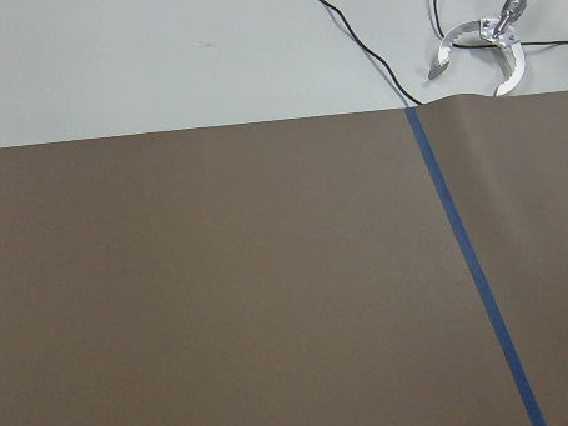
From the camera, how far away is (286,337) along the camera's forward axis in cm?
40.9

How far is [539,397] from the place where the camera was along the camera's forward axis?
0.409 m

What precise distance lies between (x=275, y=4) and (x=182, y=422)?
0.534 m

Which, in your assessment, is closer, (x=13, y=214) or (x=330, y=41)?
(x=13, y=214)

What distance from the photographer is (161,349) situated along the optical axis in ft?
1.298

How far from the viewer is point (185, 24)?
2.271 ft

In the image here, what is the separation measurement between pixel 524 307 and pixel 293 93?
349 millimetres

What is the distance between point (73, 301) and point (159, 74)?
1.066 ft

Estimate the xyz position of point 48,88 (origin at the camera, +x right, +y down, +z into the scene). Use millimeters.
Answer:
(-248, -131, 620)

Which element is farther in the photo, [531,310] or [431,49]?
[431,49]

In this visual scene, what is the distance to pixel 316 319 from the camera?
1.373 ft

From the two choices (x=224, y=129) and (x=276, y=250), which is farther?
(x=224, y=129)

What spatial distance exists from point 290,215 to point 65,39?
1.224 feet

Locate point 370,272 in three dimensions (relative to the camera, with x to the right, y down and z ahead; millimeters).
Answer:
(66, 46, 442)

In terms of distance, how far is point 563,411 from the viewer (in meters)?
0.406

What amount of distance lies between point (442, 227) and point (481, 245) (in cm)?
3.4

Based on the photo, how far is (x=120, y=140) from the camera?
1.556 feet

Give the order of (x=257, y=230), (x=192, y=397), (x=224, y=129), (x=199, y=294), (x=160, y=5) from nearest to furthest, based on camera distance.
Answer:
(x=192, y=397), (x=199, y=294), (x=257, y=230), (x=224, y=129), (x=160, y=5)

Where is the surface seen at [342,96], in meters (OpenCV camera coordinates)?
(0.068, -0.134, 0.667)

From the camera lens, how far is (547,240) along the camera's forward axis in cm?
47.6

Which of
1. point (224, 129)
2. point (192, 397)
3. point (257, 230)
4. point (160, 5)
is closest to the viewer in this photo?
point (192, 397)

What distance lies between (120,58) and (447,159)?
1.244 feet

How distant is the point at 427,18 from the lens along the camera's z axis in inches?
29.62
